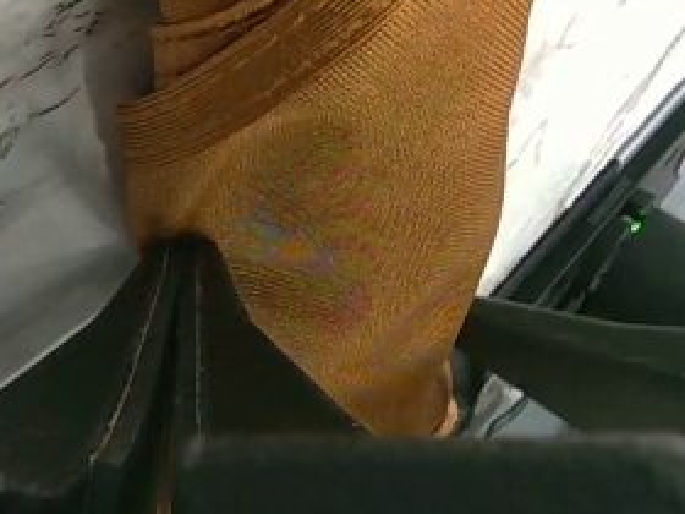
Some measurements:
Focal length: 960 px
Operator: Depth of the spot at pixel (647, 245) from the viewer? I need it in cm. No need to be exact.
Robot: It's roughly 43 cm from the lens.
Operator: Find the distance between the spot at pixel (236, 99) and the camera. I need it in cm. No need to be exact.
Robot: The spot at pixel (236, 99) sits about 11 cm away.
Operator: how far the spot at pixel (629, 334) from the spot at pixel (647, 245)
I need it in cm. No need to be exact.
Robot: Approximately 26 cm.
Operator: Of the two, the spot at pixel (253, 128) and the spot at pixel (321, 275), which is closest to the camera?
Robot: The spot at pixel (253, 128) is closer to the camera.
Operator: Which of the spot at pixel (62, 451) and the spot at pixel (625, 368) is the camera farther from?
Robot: Probably the spot at pixel (625, 368).
